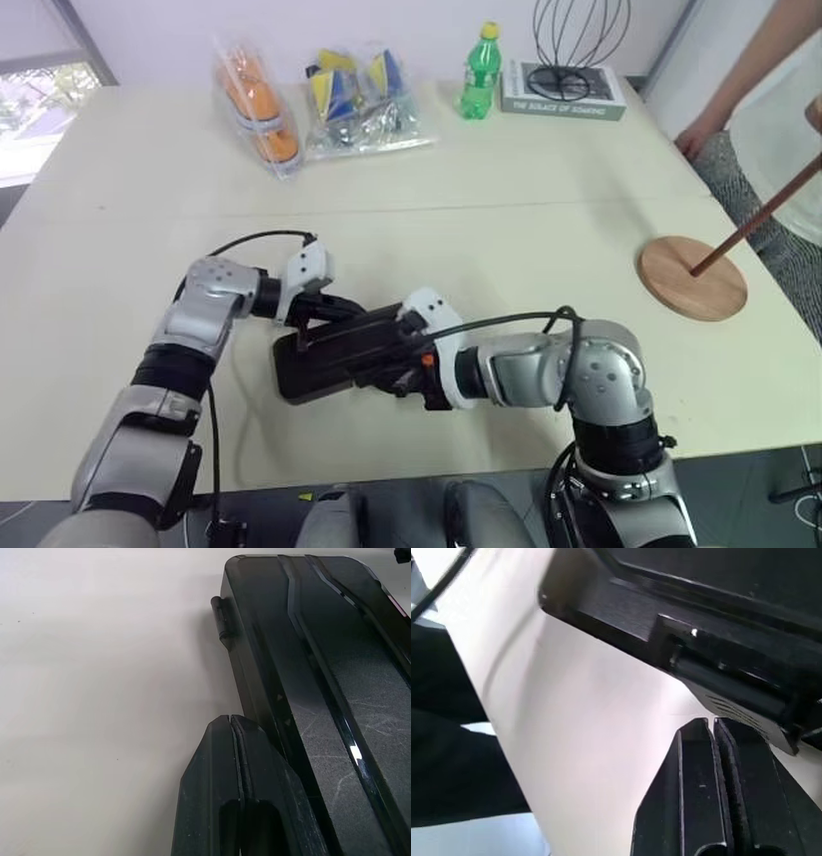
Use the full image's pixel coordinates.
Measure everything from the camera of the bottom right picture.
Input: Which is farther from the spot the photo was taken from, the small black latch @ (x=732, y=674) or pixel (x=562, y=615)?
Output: pixel (x=562, y=615)
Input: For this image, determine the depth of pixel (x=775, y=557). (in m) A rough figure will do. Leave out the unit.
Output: 0.07
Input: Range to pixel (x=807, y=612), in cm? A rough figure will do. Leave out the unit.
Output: 7
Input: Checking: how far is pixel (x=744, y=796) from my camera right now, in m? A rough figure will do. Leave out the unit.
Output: 0.06
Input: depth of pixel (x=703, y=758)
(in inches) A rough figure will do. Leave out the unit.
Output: 3
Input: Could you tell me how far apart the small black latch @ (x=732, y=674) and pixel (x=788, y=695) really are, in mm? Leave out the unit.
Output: 12
